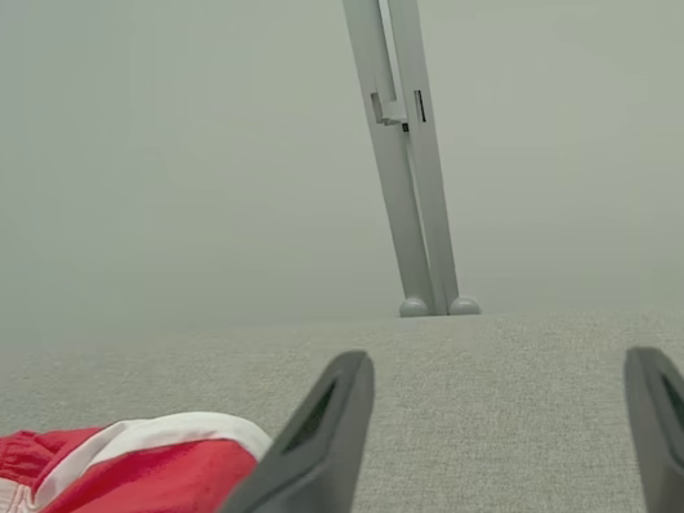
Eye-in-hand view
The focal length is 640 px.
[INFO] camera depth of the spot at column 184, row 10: 78 centimeters
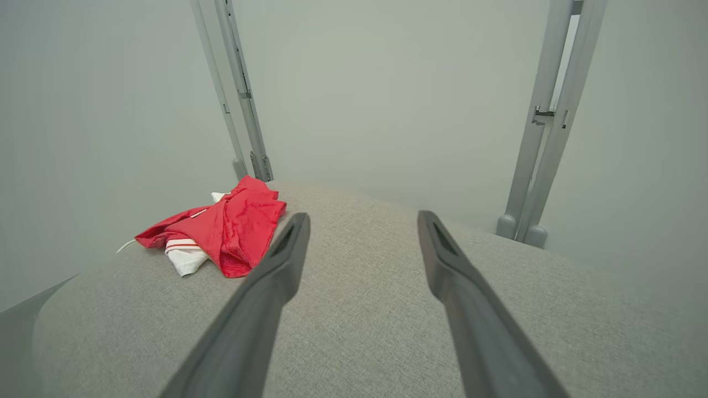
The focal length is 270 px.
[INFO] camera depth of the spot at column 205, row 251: 37 centimeters
